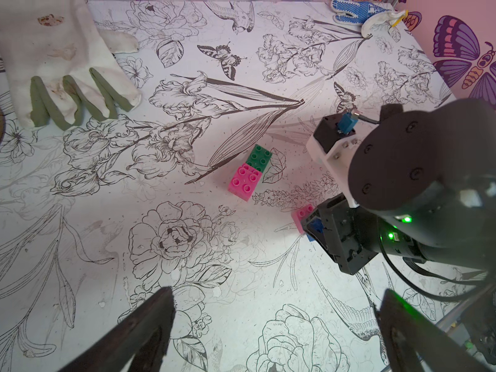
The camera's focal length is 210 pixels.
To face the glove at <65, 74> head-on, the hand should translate 12.3 inches to the left and 3.3 inches up.
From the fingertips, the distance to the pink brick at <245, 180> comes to 7.3 inches.
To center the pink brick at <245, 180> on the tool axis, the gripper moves 1.7 inches to the left and 1.2 inches down.
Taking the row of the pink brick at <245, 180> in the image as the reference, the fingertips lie below it.
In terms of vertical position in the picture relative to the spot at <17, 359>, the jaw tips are further up.
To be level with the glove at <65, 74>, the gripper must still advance 11.0 inches.
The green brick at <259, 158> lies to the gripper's left.
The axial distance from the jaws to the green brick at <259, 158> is 9.8 inches.
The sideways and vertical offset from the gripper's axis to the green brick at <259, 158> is 1.1 inches to the left and 1.1 inches down.
